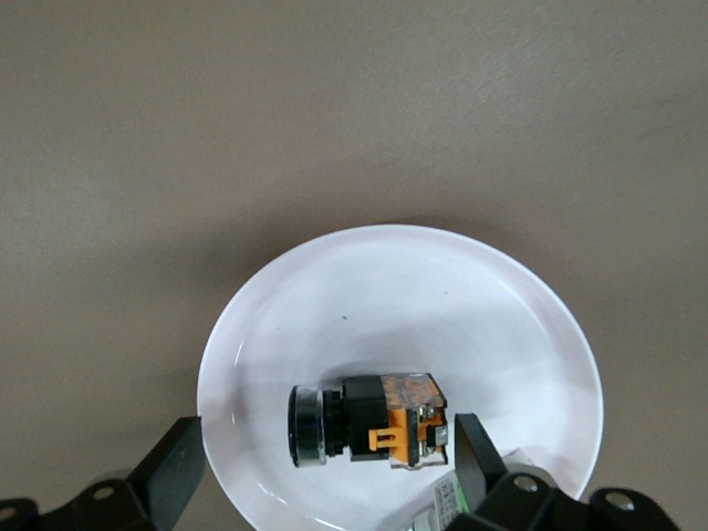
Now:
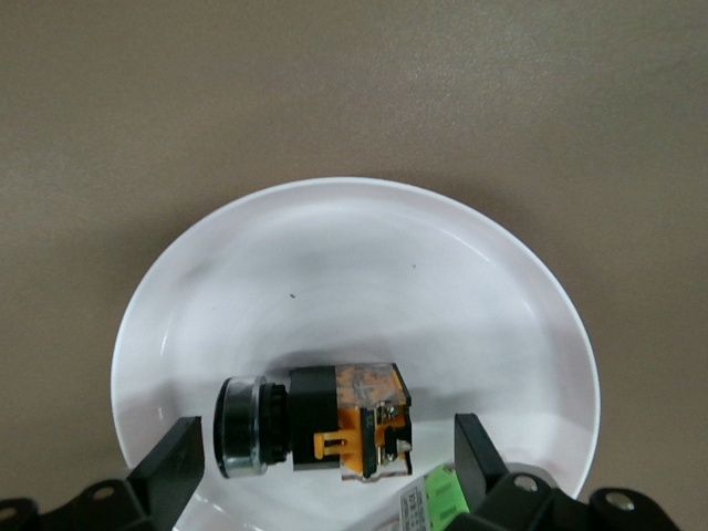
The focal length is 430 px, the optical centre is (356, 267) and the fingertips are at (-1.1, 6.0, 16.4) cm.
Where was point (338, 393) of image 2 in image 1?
[386, 397]
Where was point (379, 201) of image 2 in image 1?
[417, 242]
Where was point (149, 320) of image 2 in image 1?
[228, 338]
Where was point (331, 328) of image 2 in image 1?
[376, 343]
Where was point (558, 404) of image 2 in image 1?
[568, 406]
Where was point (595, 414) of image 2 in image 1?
[599, 415]
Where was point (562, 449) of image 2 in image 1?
[572, 445]
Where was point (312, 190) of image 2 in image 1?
[361, 235]
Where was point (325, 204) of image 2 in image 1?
[372, 244]
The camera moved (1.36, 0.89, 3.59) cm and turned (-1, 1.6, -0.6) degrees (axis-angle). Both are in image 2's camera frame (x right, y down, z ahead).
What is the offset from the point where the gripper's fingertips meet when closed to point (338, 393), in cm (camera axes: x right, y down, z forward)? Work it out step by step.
Same point in image 1: (386, 397)
Lens distortion: small
Without the rotation = (386, 397) rotated by (1, -1.6, 0.6) degrees = (373, 389)
Parallax in x = 373 − 338 = 35 px
Pixels from centre = 373 − 356 = 17 px
Depth = (focal length × move right − pixels from centre × move ahead) / parallax = (430 × 1.36 − 17 × 3.59) / 35 = (584.8 − 61.03) / 35 = 523.77 / 35 = 15.0 cm
Right of the camera = (x − centre x) × depth / focal length = (338 − 356) × 15.0 / 430 = -0.6 cm
Down from the camera = (y − centre y) × depth / focal length = (393 − 267) × 15.0 / 430 = 4.4 cm
From the fingertips = (right, down, depth) − fingertips = (-0.6, 4.4, 15.0) − (-1.1, 6.0, 16.4) = (0.5, -1.6, -1.4) cm
Between the fingers? maybe
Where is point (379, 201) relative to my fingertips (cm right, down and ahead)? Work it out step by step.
Same point in image 1: (417, 242)
Lens distortion: small
Without the rotation = (417, 242) rotated by (1, -1.6, 0.6) degrees = (405, 235)
Parallax in y = 235 − 201 = 34 px
Pixels from centre = 235 − 267 = -32 px
Depth = (focal length × move down − pixels from centre × move ahead) / parallax = (430 × 0.89 − (-32) × 3.59) / 34 = (382.7 − (-114.88)) / 34 = 497.58 / 34 = 14.6 cm
Right of the camera = (x − centre x) × depth / focal length = (379 − 356) × 14.6 / 430 = 0.8 cm
Down from the camera = (y − centre y) × depth / focal length = (201 − 267) × 14.6 / 430 = -2.2 cm
From the fingertips = (right, down, depth) − fingertips = (0.8, -2.2, 14.6) − (-1.1, 6.0, 16.4) = (1.9, -8.2, -1.8) cm
Between the fingers? no
